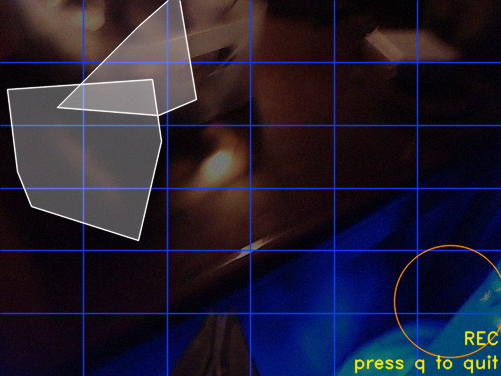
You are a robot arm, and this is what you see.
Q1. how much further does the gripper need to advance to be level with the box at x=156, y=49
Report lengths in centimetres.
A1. 21.6

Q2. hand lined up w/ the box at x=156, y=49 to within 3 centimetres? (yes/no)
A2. No

